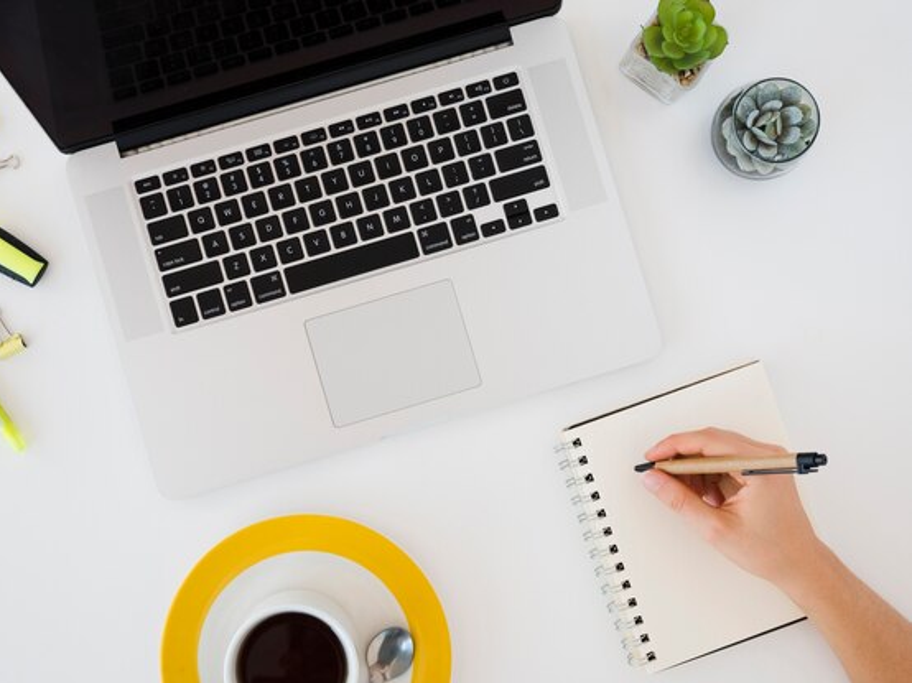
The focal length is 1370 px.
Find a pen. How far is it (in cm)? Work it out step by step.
Location: (739, 464)
Opposite edges: (634, 468), (825, 463)
Size in the image = sqrt((825 - 634)**2 + (468 - 463)**2) = 191 px
Real size ~ 12.0 cm
Distance from the camera = focal length * real size / size in the image = 1370 * 12.0 / 191 = 86.1 cm
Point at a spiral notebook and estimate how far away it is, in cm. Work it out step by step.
Location: (656, 540)
Opposite edges: (659, 395), (679, 662)
Size in the image = sqrt((679 - 659)**2 + (662 - 395)**2) = 268 px
Real size ~ 18.7 cm
Distance from the camera = focal length * real size / size in the image = 1370 * 18.7 / 268 = 95.6 cm
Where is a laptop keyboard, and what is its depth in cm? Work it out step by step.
Location: (346, 201)
Opposite edges: (155, 254), (537, 145)
Size in the image = sqrt((537 - 155)**2 + (254 - 145)**2) = 397 px
Real size ~ 27.7 cm
Distance from the camera = focal length * real size / size in the image = 1370 * 27.7 / 397 = 95.6 cm
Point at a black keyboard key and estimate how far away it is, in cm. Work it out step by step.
Location: (351, 262)
Opposite edges: (287, 280), (415, 244)
Size in the image = sqrt((415 - 287)**2 + (280 - 244)**2) = 133 px
Real size ~ 9.3 cm
Distance from the camera = focal length * real size / size in the image = 1370 * 9.3 / 133 = 95.8 cm
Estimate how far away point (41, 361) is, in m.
0.99
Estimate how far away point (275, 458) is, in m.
0.95
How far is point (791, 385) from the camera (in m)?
0.98
